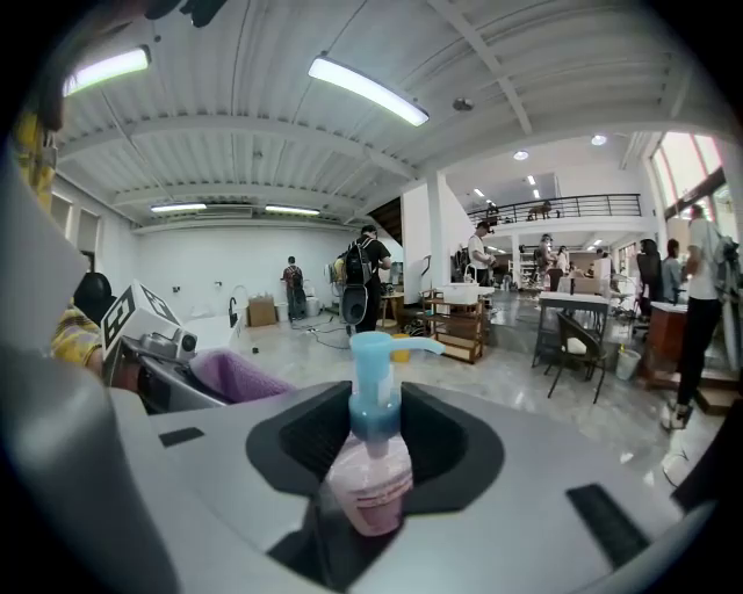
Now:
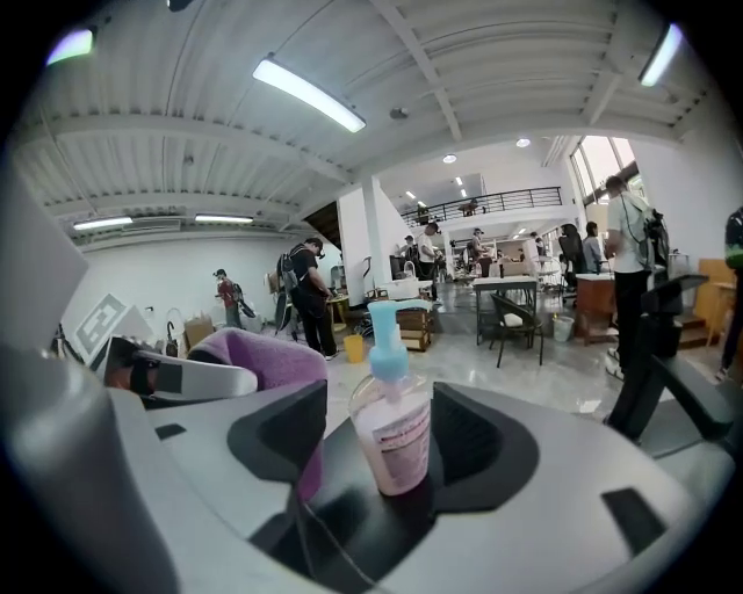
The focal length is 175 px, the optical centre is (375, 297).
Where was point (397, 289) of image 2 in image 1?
[454, 293]
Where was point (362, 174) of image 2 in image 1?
[427, 170]
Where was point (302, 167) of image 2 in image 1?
[366, 163]
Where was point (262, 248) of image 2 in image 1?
[328, 239]
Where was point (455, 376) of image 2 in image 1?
[500, 398]
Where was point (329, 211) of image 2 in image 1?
[393, 207]
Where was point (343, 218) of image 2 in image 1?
[405, 215]
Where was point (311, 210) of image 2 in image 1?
[376, 205]
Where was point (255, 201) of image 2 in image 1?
[322, 194]
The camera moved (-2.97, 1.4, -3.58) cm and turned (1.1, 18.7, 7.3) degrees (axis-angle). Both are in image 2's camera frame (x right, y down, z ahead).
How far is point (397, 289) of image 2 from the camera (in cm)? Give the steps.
Match in image 1: (454, 293)
Lens distortion: small
With the camera's turn undone = (454, 293) rotated by (-1.1, -18.7, -7.3) degrees = (391, 291)
Shift in x = 391 - 397 = -6 px, too small to triangulate
Estimated depth ≈ 200.2 cm
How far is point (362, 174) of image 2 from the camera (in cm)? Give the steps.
Match in image 1: (427, 170)
Lens distortion: too large to triangulate
Estimated depth ≈ 259.4 cm
